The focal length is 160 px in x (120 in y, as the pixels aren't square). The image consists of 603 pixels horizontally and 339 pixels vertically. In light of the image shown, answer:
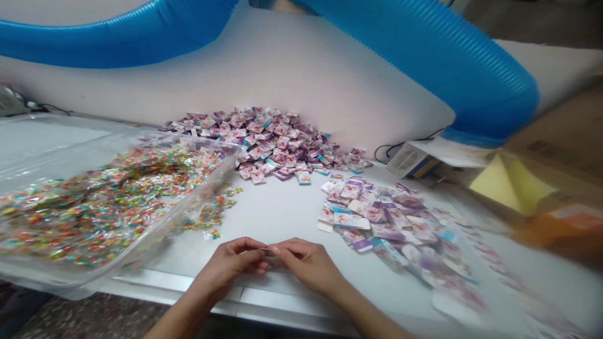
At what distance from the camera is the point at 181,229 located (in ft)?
1.088

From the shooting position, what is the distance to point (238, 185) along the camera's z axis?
1.660 ft

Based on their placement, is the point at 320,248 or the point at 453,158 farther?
the point at 453,158

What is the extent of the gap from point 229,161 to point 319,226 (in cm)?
34.0

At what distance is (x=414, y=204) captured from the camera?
494 millimetres

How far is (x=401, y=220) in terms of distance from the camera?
0.433m

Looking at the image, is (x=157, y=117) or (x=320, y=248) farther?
(x=157, y=117)

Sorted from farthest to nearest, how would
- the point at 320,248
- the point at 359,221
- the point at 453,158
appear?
the point at 453,158 > the point at 359,221 > the point at 320,248

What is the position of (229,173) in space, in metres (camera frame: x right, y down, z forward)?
(-0.236, 0.016, 0.514)

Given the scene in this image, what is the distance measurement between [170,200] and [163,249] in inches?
6.28

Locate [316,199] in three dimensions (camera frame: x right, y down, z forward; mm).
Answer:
(43, 123, 510)

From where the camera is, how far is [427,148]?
0.613m

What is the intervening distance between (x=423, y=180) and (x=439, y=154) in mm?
229

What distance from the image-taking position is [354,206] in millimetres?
463

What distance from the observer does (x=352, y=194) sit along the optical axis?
474 mm

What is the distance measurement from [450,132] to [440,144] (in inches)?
2.20

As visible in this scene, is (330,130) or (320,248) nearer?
(320,248)

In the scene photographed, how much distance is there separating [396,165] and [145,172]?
36.56 inches

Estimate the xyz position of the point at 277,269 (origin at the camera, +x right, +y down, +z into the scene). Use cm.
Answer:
(-4.6, 24.8, 30.4)

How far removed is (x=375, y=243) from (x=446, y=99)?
57.4 centimetres

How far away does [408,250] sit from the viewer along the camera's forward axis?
37.6 cm

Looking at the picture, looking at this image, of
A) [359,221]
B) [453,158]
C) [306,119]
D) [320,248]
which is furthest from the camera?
[306,119]

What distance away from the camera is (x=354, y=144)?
82.8 centimetres
